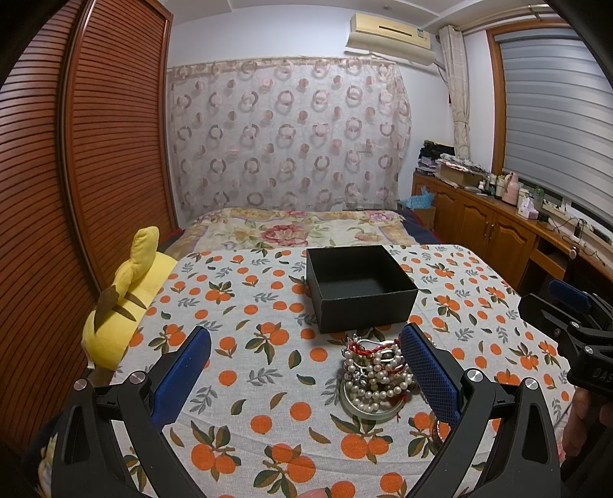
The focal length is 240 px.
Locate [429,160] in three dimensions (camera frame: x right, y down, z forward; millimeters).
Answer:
(1191, -970, 1911)

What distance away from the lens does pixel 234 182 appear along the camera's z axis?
203.8cm

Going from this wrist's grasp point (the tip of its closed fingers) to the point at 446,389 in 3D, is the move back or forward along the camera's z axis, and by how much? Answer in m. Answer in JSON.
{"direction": "back", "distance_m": 0.069}

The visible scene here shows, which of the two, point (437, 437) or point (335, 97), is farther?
point (335, 97)

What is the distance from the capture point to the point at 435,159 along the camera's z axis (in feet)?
6.019

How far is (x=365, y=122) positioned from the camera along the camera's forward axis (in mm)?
1863

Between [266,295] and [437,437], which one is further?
[266,295]

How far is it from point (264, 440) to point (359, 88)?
2387mm

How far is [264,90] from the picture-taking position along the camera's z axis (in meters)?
1.663

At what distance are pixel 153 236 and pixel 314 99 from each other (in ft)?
6.224

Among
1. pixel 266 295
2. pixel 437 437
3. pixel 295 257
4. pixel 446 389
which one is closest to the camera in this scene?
pixel 446 389

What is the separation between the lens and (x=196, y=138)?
178.3 centimetres

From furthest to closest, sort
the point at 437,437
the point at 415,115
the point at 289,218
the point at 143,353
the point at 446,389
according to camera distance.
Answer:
the point at 415,115, the point at 289,218, the point at 143,353, the point at 437,437, the point at 446,389

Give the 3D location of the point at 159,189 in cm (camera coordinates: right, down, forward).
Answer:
(-77.7, -38.0, 103.7)

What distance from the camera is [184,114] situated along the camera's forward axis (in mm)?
1645

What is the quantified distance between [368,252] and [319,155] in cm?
188.1

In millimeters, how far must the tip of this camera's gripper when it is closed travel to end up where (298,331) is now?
173

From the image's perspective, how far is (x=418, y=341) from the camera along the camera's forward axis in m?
0.091

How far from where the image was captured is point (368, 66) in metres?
1.585

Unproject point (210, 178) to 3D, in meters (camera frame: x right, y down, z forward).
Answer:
(-0.901, -0.773, 1.985)

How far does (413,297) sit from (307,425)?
0.199m

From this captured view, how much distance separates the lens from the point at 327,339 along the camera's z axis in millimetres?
281

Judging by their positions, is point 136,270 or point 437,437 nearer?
point 437,437

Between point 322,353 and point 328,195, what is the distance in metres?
2.074

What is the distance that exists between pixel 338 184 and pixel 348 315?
2048 mm

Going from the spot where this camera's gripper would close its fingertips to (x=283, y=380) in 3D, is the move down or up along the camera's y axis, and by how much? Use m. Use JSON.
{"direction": "down", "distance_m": 0.093}

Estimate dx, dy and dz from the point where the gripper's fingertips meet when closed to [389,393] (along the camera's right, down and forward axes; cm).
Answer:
(8.0, 9.4, 6.2)
